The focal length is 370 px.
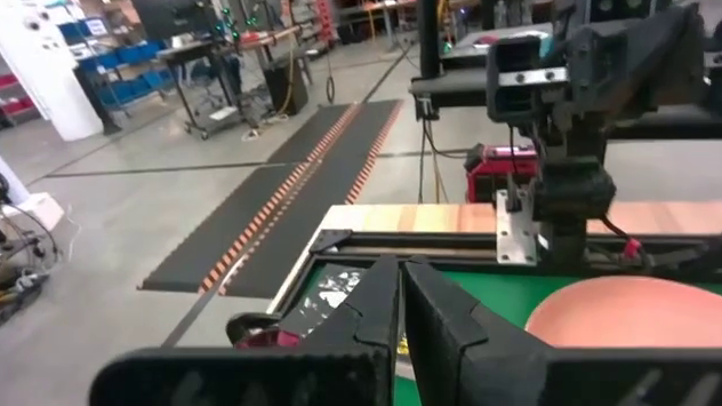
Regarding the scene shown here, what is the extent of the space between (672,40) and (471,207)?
45.7cm

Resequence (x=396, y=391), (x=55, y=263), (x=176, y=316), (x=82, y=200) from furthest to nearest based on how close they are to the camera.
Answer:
(x=82, y=200) → (x=55, y=263) → (x=176, y=316) → (x=396, y=391)

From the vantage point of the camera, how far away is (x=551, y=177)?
42.4 centimetres

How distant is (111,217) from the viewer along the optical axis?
3101 millimetres

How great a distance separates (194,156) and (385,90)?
90.38 inches

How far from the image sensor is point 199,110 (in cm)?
483.2

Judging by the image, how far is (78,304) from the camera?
2.17 metres

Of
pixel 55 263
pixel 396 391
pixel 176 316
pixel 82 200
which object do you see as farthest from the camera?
pixel 82 200

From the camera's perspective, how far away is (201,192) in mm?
3139

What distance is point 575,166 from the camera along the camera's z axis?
0.42 m

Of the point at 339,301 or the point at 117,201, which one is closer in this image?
the point at 339,301

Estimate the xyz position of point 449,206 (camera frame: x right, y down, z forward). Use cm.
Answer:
(16.1, 0.6, 67.0)

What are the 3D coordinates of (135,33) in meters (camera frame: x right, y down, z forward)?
(-2.983, -2.236, 4.894)

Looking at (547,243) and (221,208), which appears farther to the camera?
(221,208)

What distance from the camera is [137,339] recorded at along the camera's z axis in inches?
71.23

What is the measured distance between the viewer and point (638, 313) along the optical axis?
0.40m

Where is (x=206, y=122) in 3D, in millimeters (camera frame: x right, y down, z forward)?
(-1924, -994, 4612)

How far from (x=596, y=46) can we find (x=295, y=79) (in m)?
4.57

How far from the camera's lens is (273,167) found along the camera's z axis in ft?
10.69

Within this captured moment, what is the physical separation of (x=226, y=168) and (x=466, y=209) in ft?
10.44

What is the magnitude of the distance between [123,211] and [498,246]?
345.0 centimetres

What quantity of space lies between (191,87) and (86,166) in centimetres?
157.1
